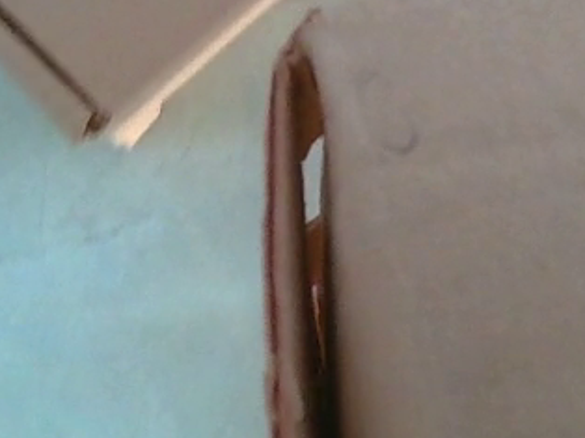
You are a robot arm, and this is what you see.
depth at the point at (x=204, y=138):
16.7 centimeters
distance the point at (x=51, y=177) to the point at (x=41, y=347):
3.8 centimeters
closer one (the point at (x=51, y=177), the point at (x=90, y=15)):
the point at (x=90, y=15)
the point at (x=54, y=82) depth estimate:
12.2 centimeters
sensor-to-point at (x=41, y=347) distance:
16.8 centimeters
